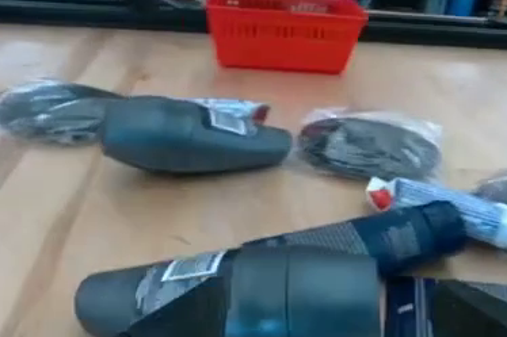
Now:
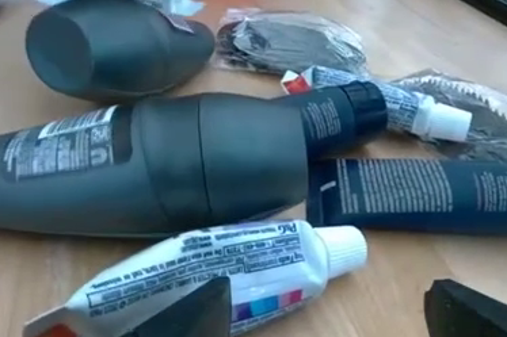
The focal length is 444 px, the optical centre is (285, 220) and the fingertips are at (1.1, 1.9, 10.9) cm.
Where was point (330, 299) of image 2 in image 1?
out of view
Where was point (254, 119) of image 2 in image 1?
[335, 274]
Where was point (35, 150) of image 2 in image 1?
[159, 292]
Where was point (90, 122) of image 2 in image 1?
[201, 270]
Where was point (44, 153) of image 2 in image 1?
[164, 295]
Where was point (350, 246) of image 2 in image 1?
out of view
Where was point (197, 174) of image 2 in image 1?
[282, 321]
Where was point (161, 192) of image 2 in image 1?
[250, 334]
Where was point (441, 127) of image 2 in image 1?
out of view
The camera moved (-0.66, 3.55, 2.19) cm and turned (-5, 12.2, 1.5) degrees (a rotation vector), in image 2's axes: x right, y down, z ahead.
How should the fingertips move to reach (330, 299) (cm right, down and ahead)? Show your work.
In image 1: out of view, so can't triangulate
Depth by eye ≈ 15.0 cm
Right of the camera = (x - centre x) · depth / focal length = (330 - 285) · 15.0 / 444 = 1.5 cm
Down from the camera = (y - centre y) · depth / focal length = (299 - 220) · 15.0 / 444 = 2.7 cm
Offset = (right, down, depth) - fingertips = (1.5, 2.7, 15.0) - (1.1, 1.9, 10.9) = (0.4, 0.8, 4.1) cm
Between the fingers? no
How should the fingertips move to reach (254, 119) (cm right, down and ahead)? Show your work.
In image 1: (335, 274)
Lens distortion: small
Without the rotation = (335, 274) rotated by (5, -12.2, -1.5) degrees = (241, 235)
Parallax in y = 235 - 119 = 116 px
Pixels from centre = 235 - 220 = 15 px
Depth = (focal length · move down - pixels from centre · move ahead) / parallax = (444 · 3.55 - 15 · 2.19) / 116 = (1576.2 - 32.85) / 116 = 1543.35 / 116 = 13.3 cm
Right of the camera = (x - centre x) · depth / focal length = (254 - 285) · 13.3 / 444 = -0.9 cm
Down from the camera = (y - centre y) · depth / focal length = (119 - 220) · 13.3 / 444 = -3.0 cm
Offset = (right, down, depth) - fingertips = (-0.9, -3.0, 13.3) - (1.1, 1.9, 10.9) = (-2.0, -4.9, 2.4) cm
Between the fingers? no
